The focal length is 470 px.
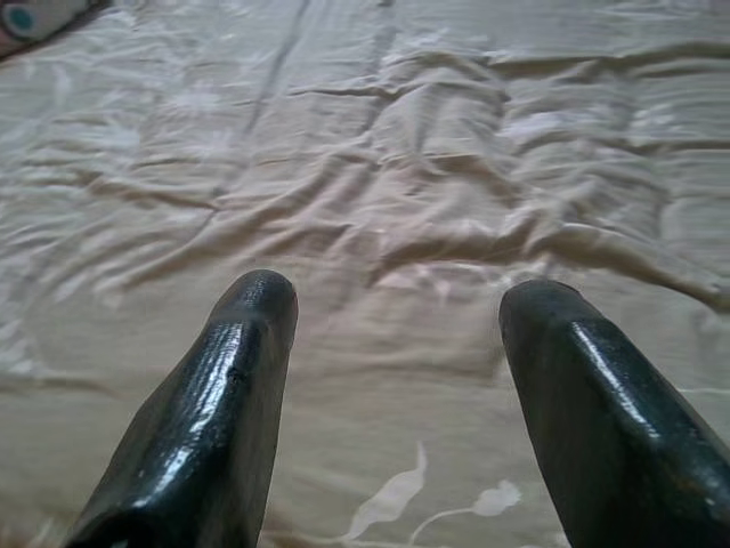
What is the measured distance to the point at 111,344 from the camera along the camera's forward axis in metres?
0.371

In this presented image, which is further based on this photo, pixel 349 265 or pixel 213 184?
pixel 213 184

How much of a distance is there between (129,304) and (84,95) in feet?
1.290

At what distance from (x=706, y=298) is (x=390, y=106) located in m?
0.380

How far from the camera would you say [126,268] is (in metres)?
0.420

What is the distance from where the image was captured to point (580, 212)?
1.362 feet

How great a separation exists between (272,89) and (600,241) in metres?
0.438

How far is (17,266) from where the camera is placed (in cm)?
43.1

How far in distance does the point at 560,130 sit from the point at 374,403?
1.220 ft

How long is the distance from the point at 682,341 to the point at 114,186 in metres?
0.555

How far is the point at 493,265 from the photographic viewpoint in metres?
0.390

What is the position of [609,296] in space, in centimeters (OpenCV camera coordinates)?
(19.6, 1.8, 36.3)

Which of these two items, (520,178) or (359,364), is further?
(520,178)

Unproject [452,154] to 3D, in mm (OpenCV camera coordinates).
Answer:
(91, -127, 485)

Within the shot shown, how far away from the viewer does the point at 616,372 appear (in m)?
0.064

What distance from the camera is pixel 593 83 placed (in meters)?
0.547

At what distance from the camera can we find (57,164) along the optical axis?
524mm

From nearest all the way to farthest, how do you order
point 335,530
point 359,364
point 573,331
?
1. point 573,331
2. point 335,530
3. point 359,364

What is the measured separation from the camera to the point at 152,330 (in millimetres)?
377

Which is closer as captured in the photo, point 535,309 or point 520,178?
point 535,309

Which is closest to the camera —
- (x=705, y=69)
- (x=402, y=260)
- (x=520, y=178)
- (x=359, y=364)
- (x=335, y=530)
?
(x=335, y=530)

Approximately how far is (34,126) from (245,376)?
0.687 metres

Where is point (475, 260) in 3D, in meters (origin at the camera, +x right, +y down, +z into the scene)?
(0.094, -0.011, 0.394)
